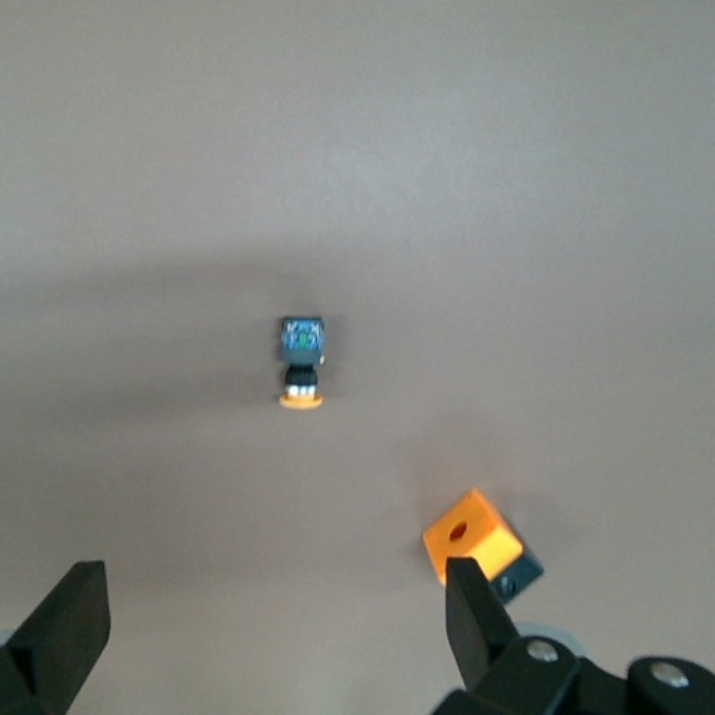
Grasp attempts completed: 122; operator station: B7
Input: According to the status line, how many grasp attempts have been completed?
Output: 122 grasp attempts
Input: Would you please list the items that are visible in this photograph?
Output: The items in view are a small blue and black object with a yellow-orange end, an orange block with a hole beside a dark piece, and black gripper parts.
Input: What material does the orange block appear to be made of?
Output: It appears to be plastic.
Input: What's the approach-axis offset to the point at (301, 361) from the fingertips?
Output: Estimated 344 millimeters.
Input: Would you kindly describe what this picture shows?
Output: The picture shows a plain grey surface with two small colourful objects resting on it, viewed from above with black gripper parts at the lower edge.
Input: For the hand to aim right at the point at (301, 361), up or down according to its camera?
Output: Shift up, then it points at the point at (301, 361).
